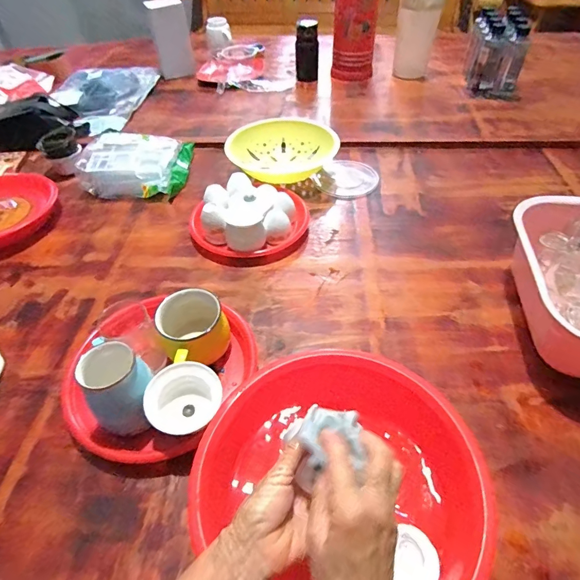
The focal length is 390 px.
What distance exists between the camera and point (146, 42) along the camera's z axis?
5.031 feet

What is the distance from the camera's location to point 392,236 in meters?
0.736

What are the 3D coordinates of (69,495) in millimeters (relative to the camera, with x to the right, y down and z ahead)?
(-260, 242, 465)

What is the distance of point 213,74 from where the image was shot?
50.80 inches

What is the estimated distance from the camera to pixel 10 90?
1128 mm

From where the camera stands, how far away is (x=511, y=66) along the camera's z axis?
1029mm

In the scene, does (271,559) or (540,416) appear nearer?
(271,559)

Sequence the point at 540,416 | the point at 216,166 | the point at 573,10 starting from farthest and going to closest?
the point at 573,10
the point at 216,166
the point at 540,416

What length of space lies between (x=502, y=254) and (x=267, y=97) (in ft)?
2.744

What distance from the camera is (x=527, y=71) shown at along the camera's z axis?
3.706 ft

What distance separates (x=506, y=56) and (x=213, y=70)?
85.9cm

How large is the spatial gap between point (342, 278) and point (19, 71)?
117.1 centimetres

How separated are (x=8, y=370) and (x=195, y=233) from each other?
36.7 centimetres

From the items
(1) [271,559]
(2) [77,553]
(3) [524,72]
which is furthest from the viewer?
(3) [524,72]

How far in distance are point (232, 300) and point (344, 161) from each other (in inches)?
18.46

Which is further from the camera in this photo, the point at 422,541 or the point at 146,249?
the point at 146,249

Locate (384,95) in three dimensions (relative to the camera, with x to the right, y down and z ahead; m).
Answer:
(0.270, -0.557, 1.131)

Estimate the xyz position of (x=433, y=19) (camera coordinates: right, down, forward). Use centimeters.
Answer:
(41.7, -78.2, 114.1)

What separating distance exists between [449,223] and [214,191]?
46.1 centimetres

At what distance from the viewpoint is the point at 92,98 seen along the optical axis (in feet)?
3.584

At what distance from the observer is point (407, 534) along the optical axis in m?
0.390

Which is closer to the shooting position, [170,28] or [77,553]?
[77,553]

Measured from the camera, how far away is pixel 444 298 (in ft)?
2.114
